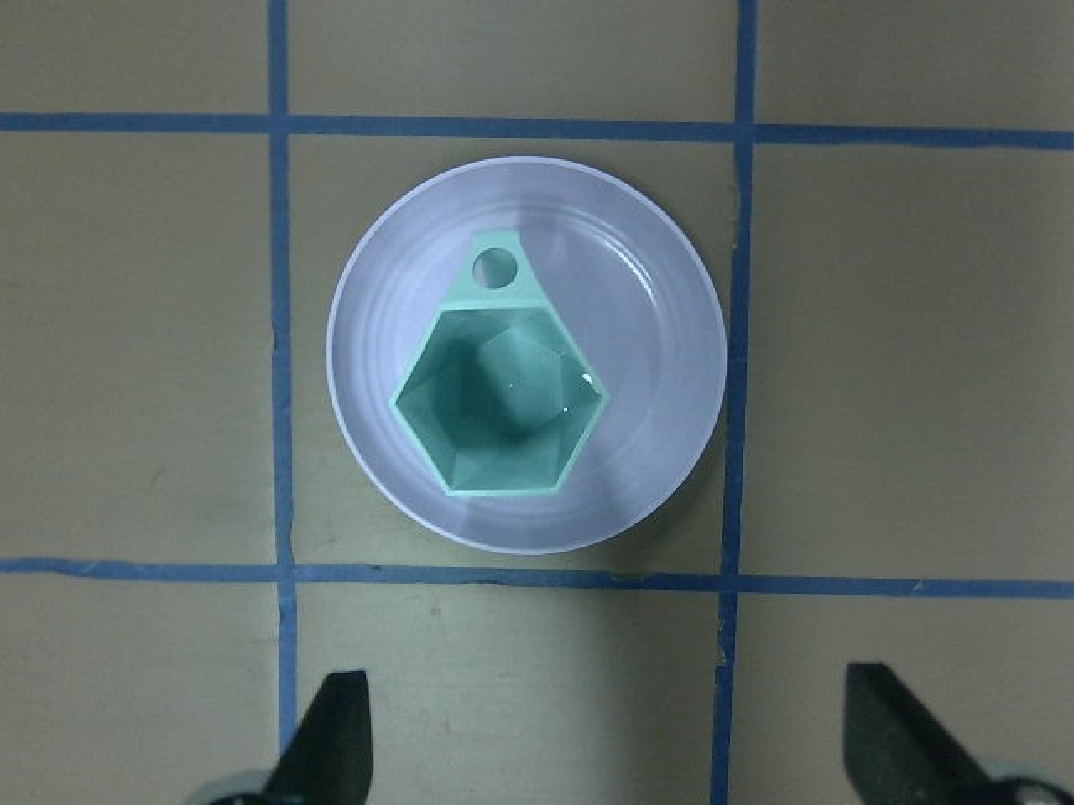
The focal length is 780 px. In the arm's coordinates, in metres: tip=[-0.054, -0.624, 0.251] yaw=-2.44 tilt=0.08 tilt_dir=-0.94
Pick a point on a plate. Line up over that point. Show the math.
Plate: at (621, 272)
Spot straight below the gripper: (566, 496)
Gap right in the picture ≈ 0.031 m
Gap up in the picture ≈ 0.118 m
Picture right, in the arm's axes = (cos(yaw), sin(yaw)) = (cos(-2.44), sin(-2.44)) = (-0.764, -0.645)
Picture up, in the arm's axes = (-sin(yaw), cos(yaw)) = (0.645, -0.764)
Move = gap right × picture right + gap up × picture up = 0.031 × (-0.764, -0.645) + 0.118 × (0.645, -0.764) = (0.052, -0.110) m
New position = tip + move = (-0.054, -0.624) + (0.052, -0.110) = (-0.002, -0.734) m
Length of the move = √(0.052² + (-0.110)²) = 0.122 m
Lined up to begin with (within 0.02 m)? 0.122 ≥ 0.02, so no
